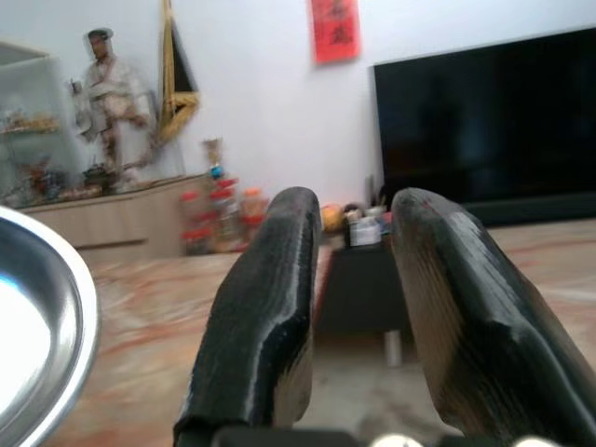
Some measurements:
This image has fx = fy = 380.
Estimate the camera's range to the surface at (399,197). 9.4 cm
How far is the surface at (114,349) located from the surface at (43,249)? 36.4 cm
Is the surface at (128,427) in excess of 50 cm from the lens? nope
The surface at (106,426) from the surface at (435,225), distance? 41.8 cm
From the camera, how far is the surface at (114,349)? 52.7 cm
